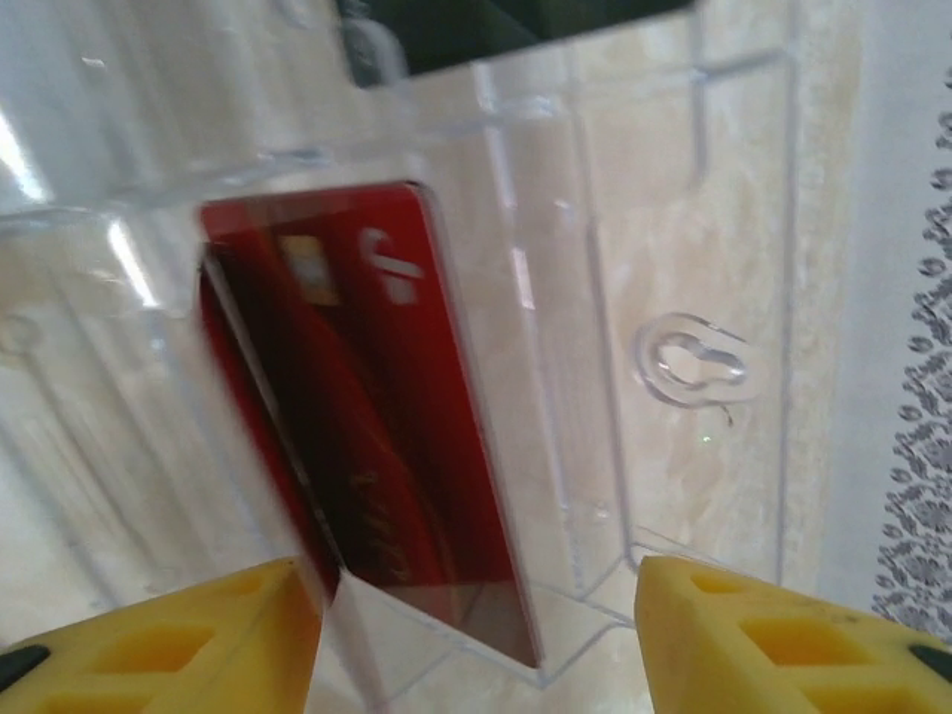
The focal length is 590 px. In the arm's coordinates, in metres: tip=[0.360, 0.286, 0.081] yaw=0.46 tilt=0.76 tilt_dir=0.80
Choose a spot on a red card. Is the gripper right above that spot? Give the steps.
Red card: pixel (372, 432)
Spot straight below the gripper: (451, 565)
Error right in the picture ~ -0.008 m
Error up in the picture ~ 0.023 m
Picture right, in the arm's axes = (cos(yaw), sin(yaw)) = (cos(0.46), sin(0.46)) = (0.896, 0.444)
Picture up, in the arm's axes = (-sin(yaw), cos(yaw)) = (-0.444, 0.896)
Move = error right * picture right + error up * picture up = -0.008 * (0.896, 0.444) + 0.023 * (-0.444, 0.896) = (-0.017, 0.017) m
Target = tip + move = (0.360, 0.286) + (-0.017, 0.017) = (0.343, 0.303) m
Distance to move = sqrt((-0.017)**2 + 0.017**2) = 0.024 m
Lined up (within 0.02 m)? 0.024 >= 0.02, so no
